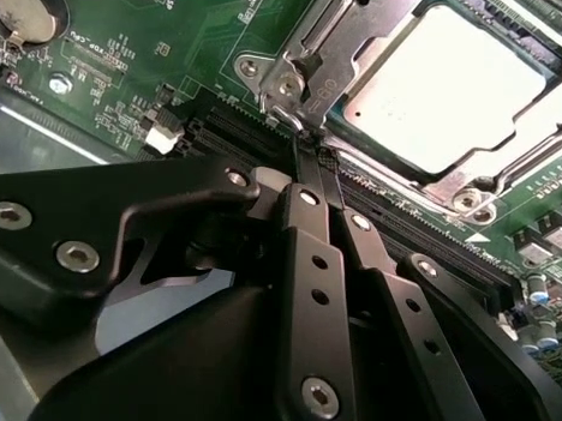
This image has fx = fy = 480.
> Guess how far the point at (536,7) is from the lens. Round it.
11 centimetres
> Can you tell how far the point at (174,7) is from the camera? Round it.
13 centimetres
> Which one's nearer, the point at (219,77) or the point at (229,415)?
the point at (229,415)
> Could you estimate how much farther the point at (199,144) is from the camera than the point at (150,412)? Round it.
10 centimetres
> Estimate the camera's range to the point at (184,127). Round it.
15 centimetres
